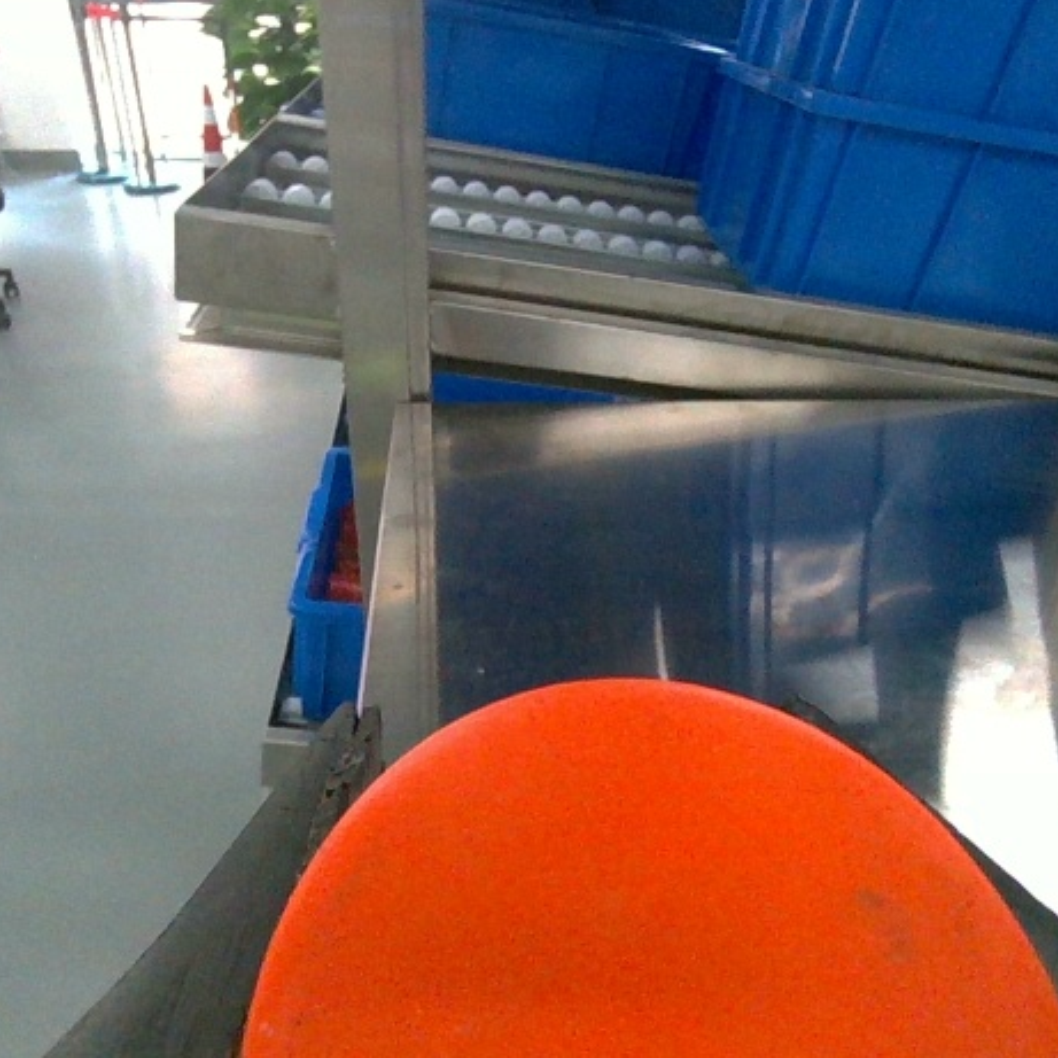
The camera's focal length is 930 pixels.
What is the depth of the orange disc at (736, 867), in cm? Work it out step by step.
Physical size ≈ 5.1 cm
Edges: (308, 867), (981, 867)
Size in the image = 981 - 308 = 673 px
Distance from the camera = focal length × physical size / size in the image = 930 × 5.1 / 673 = 7.0 cm
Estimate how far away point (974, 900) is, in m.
0.07
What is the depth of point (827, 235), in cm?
76.8
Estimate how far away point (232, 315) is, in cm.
74.5
